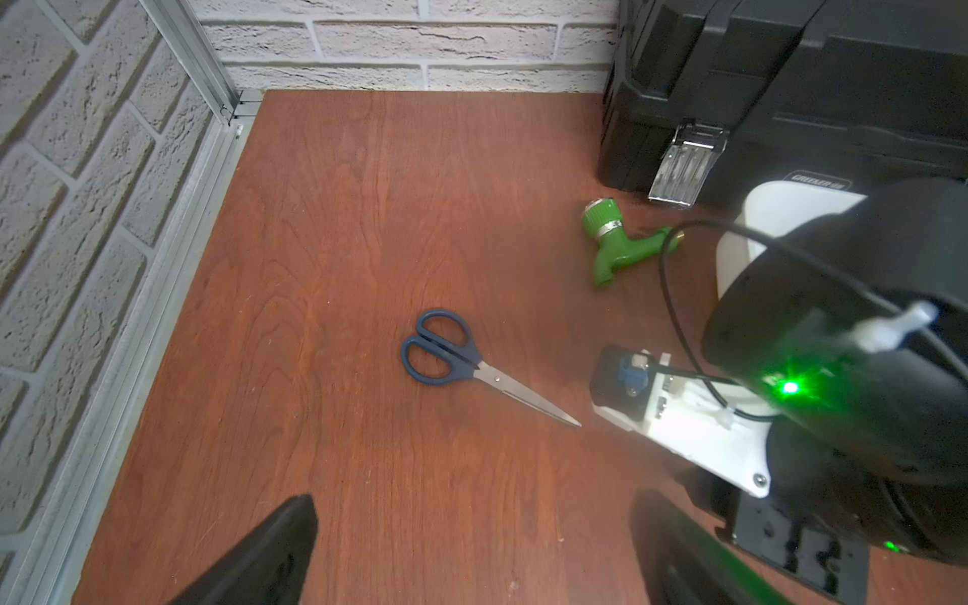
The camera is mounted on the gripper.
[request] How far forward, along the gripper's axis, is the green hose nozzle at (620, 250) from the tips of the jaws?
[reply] 0.264 m
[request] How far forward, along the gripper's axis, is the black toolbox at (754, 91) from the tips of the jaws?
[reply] 0.271 m
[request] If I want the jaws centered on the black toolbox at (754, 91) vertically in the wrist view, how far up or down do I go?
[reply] 0.113 m up
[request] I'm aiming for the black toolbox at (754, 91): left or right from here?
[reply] right
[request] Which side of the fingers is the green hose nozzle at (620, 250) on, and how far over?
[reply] 0.143 m to the right
